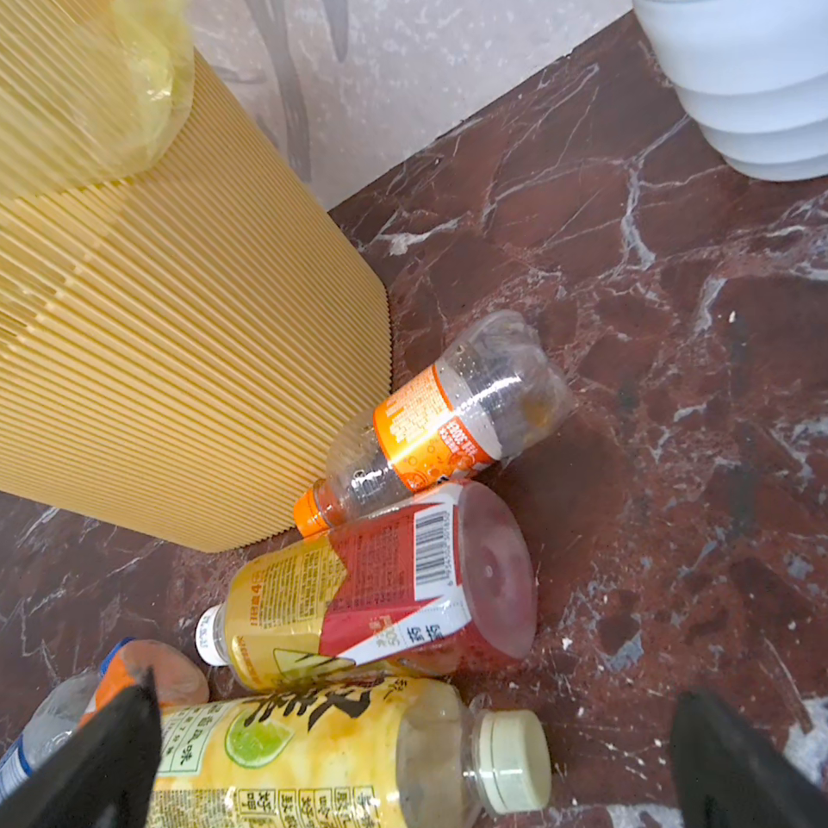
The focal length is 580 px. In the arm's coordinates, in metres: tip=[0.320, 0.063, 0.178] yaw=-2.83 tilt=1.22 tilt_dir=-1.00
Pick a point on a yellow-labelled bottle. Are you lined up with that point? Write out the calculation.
Yellow-labelled bottle: at (356, 774)
Going straight down, the gripper lands at: (680, 798)
Error right in the picture: about -0.098 m
Error up in the picture: about 0.008 m
Picture right, in the arm's axes = (cos(yaw), sin(yaw)) = (cos(-2.83), sin(-2.83)) = (-0.952, -0.307)
Picture up, in the arm's axes = (-sin(yaw), cos(yaw)) = (0.307, -0.952)
Move = error right * picture right + error up * picture up = -0.098 * (-0.952, -0.307) + 0.008 * (0.307, -0.952) = (0.096, 0.022) m
Goal = tip + move = (0.320, 0.063) + (0.096, 0.022) = (0.416, 0.085) m
Distance to move = sqrt(0.096^2 + 0.022^2) = 0.098 m
Lined up (within 0.02 m)? 0.098 >= 0.02, so no
